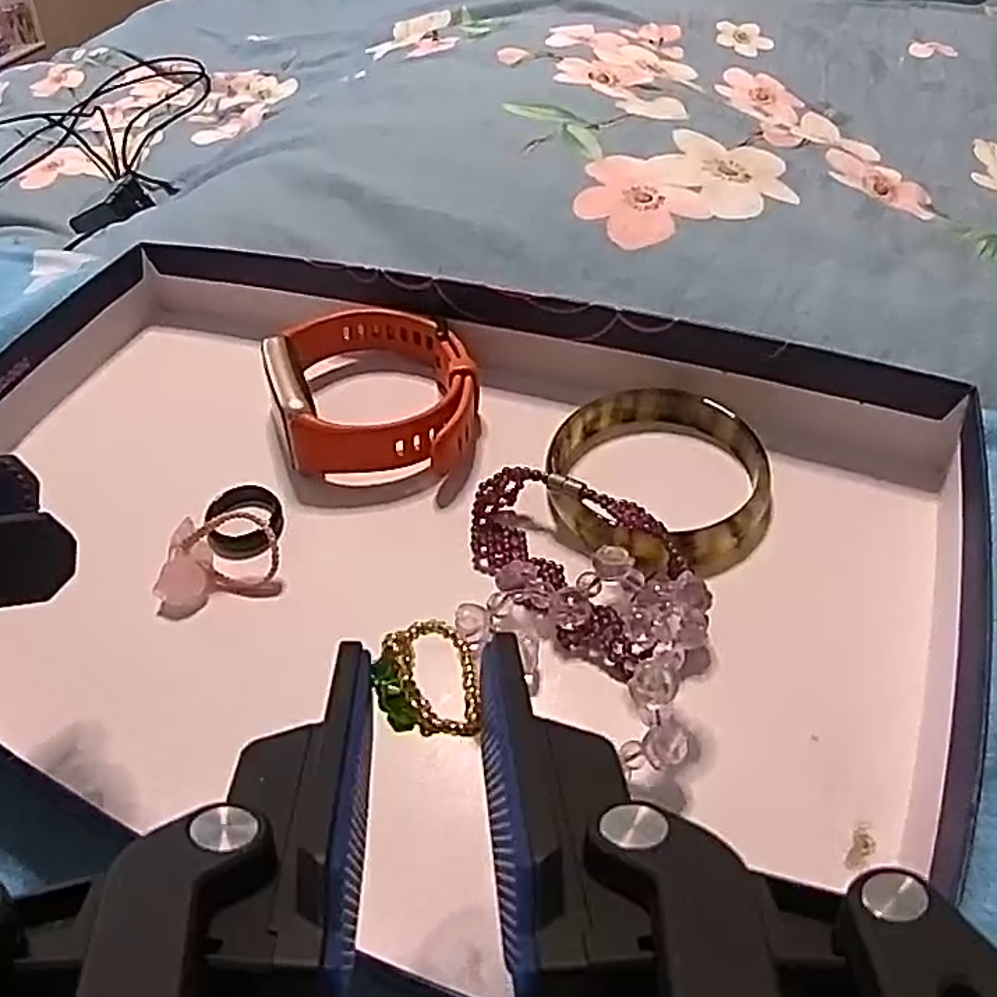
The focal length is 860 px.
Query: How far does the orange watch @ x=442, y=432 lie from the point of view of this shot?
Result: 23.3 centimeters or so.
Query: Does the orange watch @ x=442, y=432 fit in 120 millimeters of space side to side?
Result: yes
